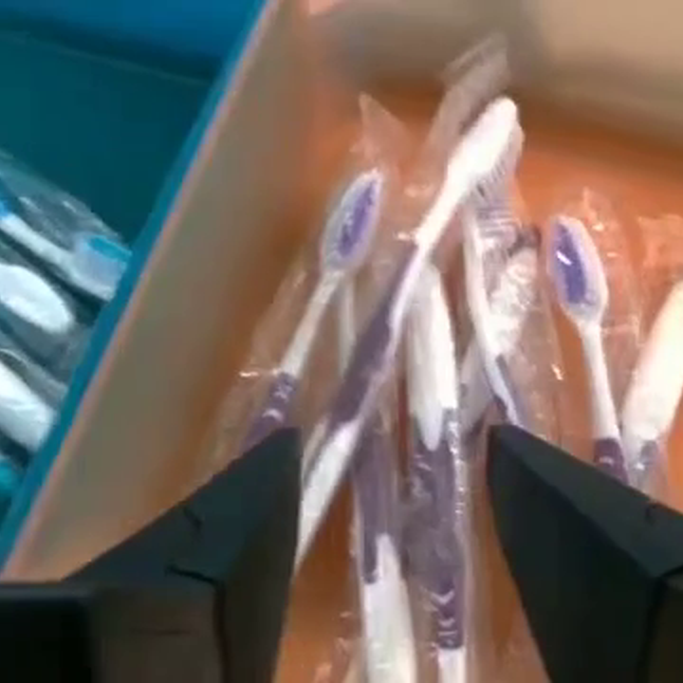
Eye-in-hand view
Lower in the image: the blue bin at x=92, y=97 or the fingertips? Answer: the fingertips
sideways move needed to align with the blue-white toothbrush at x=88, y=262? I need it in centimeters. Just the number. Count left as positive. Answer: 9.4
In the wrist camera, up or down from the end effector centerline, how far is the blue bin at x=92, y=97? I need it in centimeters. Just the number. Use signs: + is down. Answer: -6.1
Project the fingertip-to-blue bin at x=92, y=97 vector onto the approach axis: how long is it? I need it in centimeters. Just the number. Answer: 15.2
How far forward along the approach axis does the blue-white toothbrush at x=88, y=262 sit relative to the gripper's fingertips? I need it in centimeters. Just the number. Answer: 9.8
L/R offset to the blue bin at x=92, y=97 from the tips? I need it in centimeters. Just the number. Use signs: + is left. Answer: 10.7
